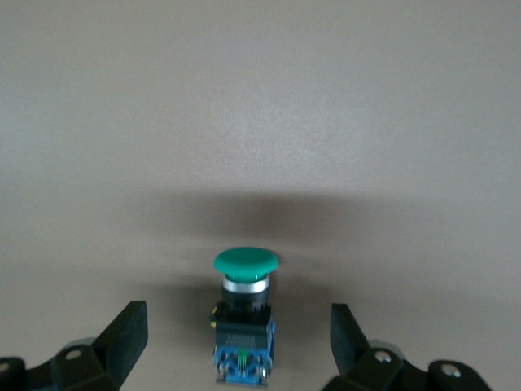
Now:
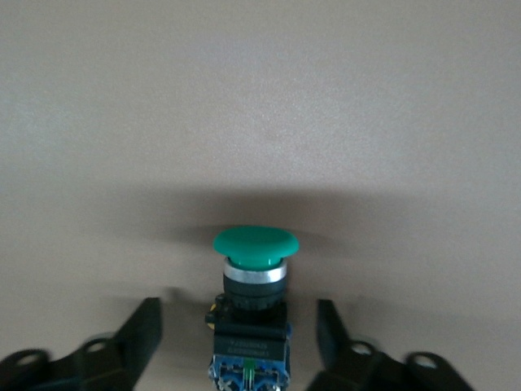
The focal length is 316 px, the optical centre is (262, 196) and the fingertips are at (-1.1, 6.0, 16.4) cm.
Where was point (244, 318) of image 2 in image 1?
[238, 318]
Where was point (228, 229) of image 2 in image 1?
[225, 250]
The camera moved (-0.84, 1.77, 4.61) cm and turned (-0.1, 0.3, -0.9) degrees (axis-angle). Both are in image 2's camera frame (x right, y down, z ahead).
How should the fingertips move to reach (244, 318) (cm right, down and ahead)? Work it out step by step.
In image 1: (238, 318)
Lens distortion: small
Without the rotation = (238, 318) rotated by (0.1, -0.3, 0.9) degrees = (234, 317)
Shift in x = 234 - 244 = -10 px
Pixels from centre = 234 - 262 = -28 px
Depth = (focal length * move right - pixels from centre * move ahead) / shift = (316 * (-0.84) - (-28) * 4.61) / (-10) = (-265.44 - (-129.08)) / (-10) = -136.36 / (-10) = 13.6 cm
Right of the camera = (x - centre x) * depth / focal length = (244 - 262) * 13.6 / 316 = -0.8 cm
Down from the camera = (y - centre y) * depth / focal length = (318 - 196) * 13.6 / 316 = 5.3 cm
From the fingertips = (right, down, depth) - fingertips = (-0.8, 5.3, 13.6) - (-1.1, 6.0, 16.4) = (0.3, -0.7, -2.8) cm
Between the fingers? maybe
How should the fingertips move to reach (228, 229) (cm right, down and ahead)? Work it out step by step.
In image 1: (225, 250)
Lens distortion: small
Without the rotation = (225, 250) rotated by (0.1, -0.3, 0.9) degrees = (222, 249)
Shift in y = 249 - 229 = 20 px
Pixels from centre = 249 - 196 = 53 px
Depth = (focal length * move down - pixels from centre * move ahead) / shift = (316 * 1.77 - 53 * 4.61) / 20 = (559.32 - 244.33) / 20 = 314.99 / 20 = 15.7 cm
Right of the camera = (x - centre x) * depth / focal length = (228 - 262) * 15.7 / 316 = -1.7 cm
Down from the camera = (y - centre y) * depth / focal length = (229 - 196) * 15.7 / 316 = 1.6 cm
From the fingertips = (right, down, depth) - fingertips = (-1.7, 1.6, 15.7) - (-1.1, 6.0, 16.4) = (-0.6, -4.4, -0.7) cm
Between the fingers? no
